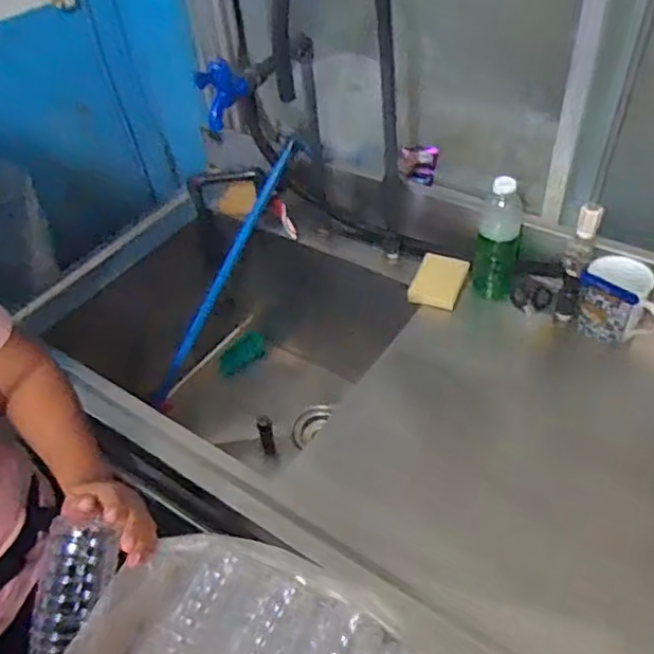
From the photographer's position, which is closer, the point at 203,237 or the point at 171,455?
the point at 171,455

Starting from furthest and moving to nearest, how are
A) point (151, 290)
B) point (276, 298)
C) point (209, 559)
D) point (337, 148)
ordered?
point (276, 298) > point (151, 290) > point (337, 148) > point (209, 559)

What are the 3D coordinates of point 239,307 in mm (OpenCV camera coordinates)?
(-197, -44, 1412)

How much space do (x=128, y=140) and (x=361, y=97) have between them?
0.507 meters

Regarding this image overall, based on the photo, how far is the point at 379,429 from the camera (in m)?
0.915

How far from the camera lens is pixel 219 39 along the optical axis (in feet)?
4.052

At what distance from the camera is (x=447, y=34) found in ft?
3.411

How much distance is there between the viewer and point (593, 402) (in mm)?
938

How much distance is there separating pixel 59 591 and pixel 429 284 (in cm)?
68.5

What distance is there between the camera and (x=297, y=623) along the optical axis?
1.839 feet

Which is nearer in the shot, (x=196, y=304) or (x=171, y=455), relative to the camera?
(x=171, y=455)

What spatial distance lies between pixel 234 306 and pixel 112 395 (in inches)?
23.32

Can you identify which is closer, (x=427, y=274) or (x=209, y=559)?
(x=209, y=559)

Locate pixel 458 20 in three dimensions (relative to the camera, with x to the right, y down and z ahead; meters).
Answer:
(0.213, -0.495, 1.010)

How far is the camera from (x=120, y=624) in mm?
591

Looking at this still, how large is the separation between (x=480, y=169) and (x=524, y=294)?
0.283 m

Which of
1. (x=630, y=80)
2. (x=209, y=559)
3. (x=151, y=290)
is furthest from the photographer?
(x=151, y=290)

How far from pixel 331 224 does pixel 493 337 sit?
357 mm

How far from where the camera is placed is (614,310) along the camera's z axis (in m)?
0.881

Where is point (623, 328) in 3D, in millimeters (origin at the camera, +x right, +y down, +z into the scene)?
(426, 2, 897)

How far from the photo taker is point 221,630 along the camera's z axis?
1.823 feet

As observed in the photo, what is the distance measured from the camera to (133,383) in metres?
1.270

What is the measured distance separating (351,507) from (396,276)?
0.422 m
